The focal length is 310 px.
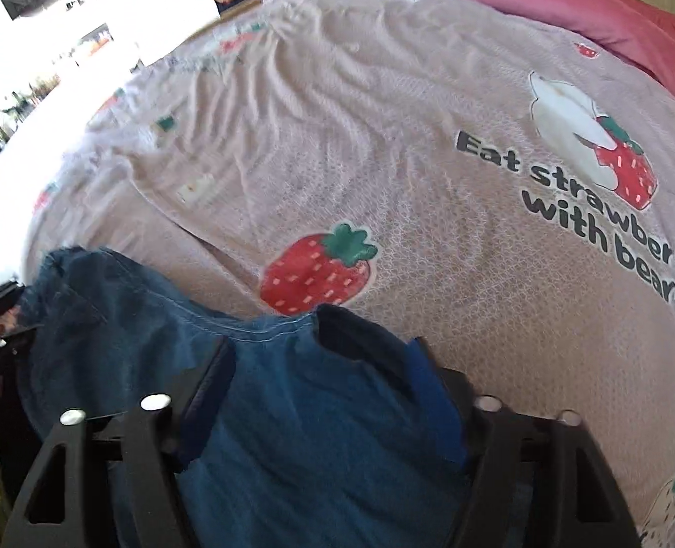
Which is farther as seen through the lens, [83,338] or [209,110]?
[209,110]

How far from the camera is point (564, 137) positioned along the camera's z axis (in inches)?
7.18

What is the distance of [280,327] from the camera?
0.134m

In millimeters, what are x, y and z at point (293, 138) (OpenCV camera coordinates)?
(-36, -114, 239)

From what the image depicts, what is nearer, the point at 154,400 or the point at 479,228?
the point at 154,400

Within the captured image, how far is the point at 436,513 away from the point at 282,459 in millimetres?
72

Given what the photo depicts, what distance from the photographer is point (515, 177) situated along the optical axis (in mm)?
179

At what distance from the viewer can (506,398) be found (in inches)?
4.90

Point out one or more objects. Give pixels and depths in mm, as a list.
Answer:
- pants [275,411]: 127 mm
- sheet [374,161]: 209 mm

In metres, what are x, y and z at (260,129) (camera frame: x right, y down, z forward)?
(-0.071, -0.136, 0.258)

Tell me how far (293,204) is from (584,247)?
0.659ft

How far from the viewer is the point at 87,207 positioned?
10.75 inches

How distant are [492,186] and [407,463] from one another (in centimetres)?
17.1

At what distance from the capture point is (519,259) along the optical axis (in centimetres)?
15.5

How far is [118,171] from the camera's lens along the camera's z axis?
0.288m

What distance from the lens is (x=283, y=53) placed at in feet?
1.070

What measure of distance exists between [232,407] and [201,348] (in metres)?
0.037

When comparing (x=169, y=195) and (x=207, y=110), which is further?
(x=207, y=110)
